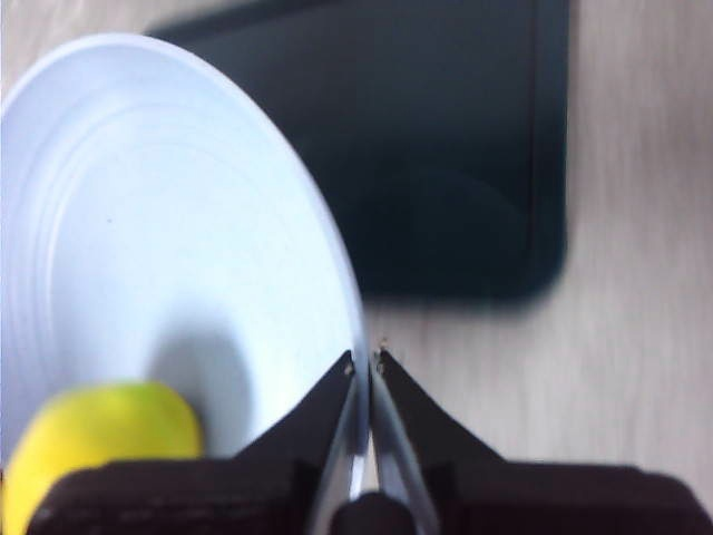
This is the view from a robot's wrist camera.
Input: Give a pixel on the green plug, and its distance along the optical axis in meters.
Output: This photo doesn't show any green plug.
